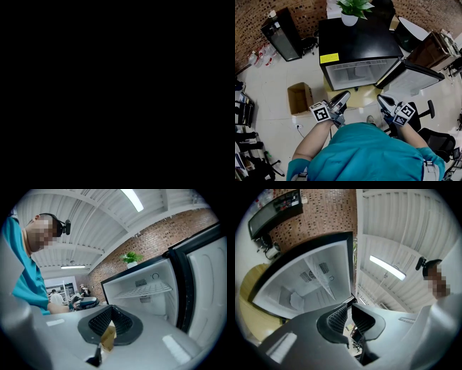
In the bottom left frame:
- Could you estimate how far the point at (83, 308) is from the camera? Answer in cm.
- 18.8 centimetres
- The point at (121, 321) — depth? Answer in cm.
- 7.6 centimetres
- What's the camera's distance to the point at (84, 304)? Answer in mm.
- 192 millimetres
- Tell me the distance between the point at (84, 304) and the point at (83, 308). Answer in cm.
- 2.3 centimetres
